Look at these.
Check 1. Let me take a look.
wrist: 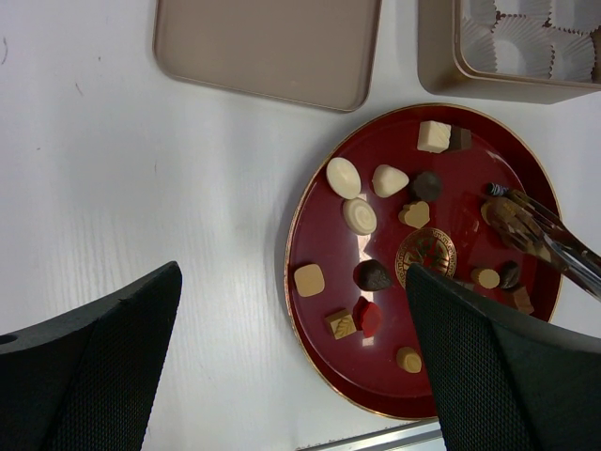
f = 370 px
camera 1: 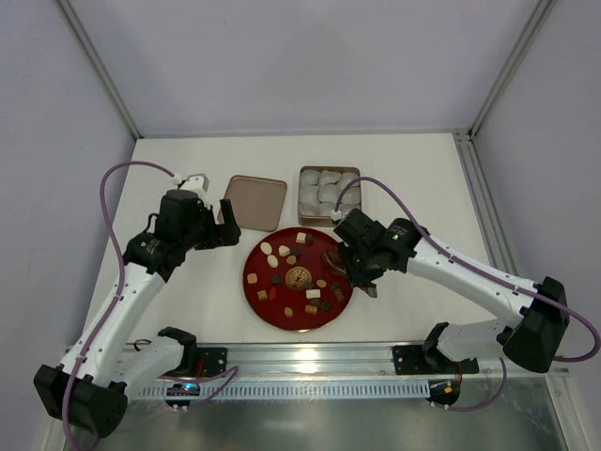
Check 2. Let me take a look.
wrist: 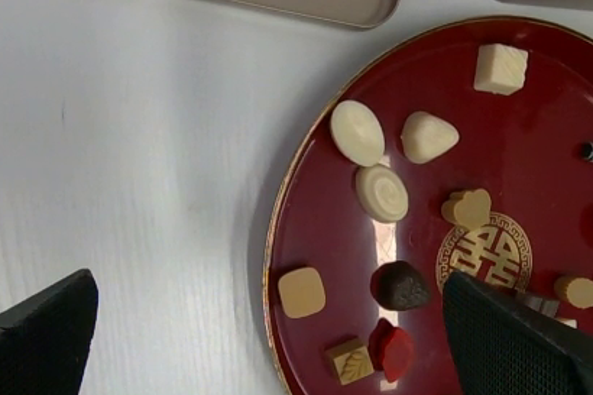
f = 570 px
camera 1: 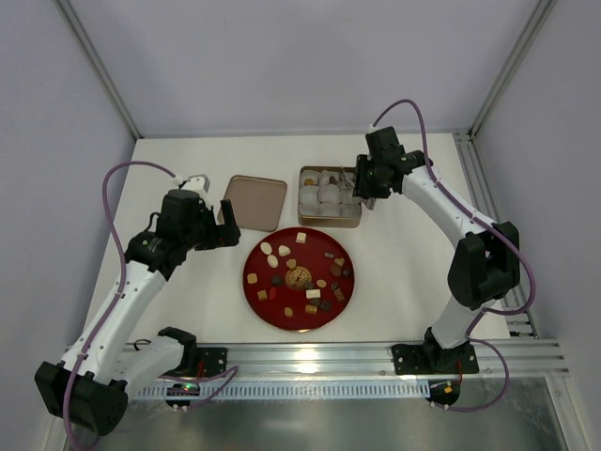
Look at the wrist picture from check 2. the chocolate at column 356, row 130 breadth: 28 mm
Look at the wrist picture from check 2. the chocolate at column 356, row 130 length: 40 mm
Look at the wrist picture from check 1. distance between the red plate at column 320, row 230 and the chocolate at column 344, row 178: 52 mm
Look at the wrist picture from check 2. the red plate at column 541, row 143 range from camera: 364 mm
